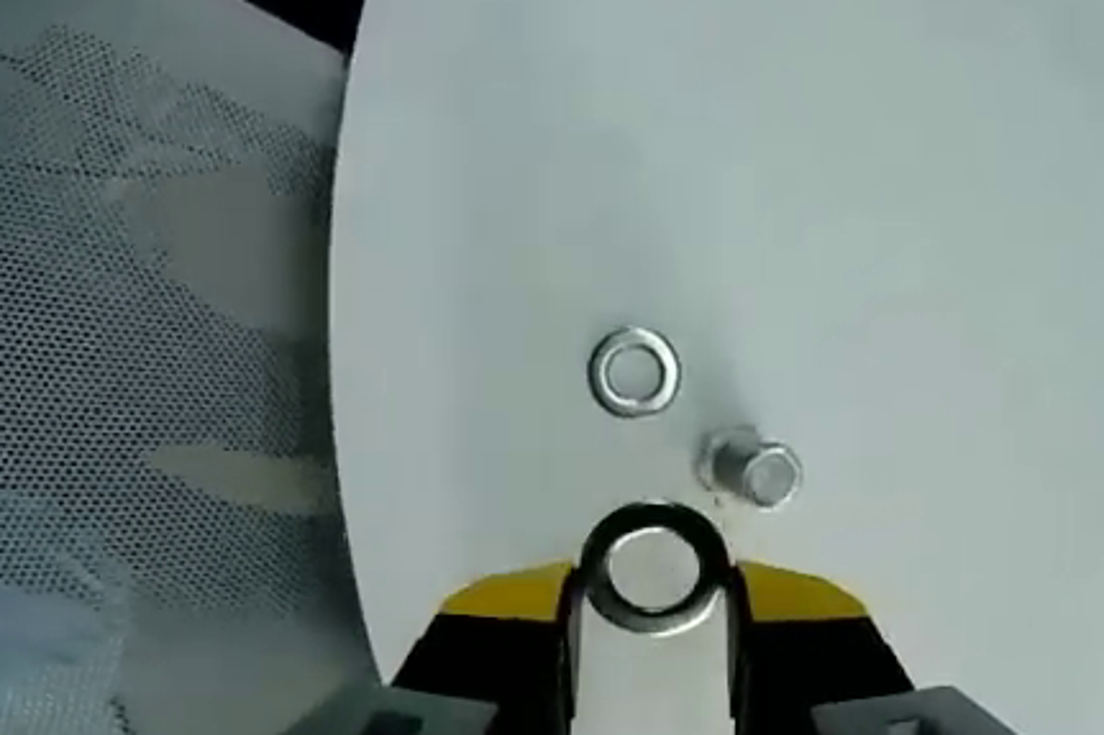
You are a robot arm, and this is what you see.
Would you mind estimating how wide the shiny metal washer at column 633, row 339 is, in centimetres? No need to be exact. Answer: 4
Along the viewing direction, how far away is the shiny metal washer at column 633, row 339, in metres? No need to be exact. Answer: 0.22
